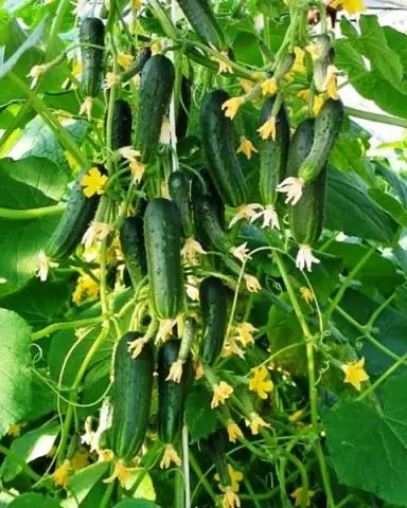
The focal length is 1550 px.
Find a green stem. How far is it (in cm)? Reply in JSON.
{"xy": [65, 327], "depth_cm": 149.6}
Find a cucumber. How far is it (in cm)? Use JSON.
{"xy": [130, 397], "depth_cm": 133.3}
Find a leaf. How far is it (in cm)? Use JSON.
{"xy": [355, 209], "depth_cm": 169.1}
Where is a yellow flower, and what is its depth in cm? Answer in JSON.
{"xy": [355, 373], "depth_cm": 142.6}
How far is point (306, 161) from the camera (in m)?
1.276
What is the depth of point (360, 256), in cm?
188.6
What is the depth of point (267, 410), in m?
1.611
